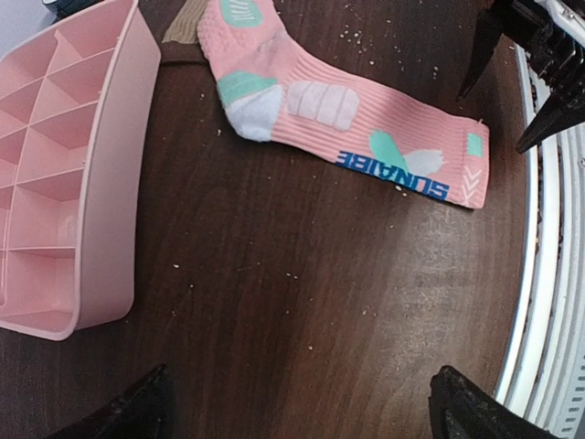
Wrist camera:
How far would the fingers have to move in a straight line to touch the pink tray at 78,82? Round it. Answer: about 0.34 metres
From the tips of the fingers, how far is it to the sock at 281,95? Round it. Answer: about 0.21 metres
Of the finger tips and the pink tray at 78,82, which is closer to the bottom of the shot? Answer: the finger tips
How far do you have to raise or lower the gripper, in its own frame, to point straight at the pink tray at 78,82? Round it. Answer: up: 0.13 metres
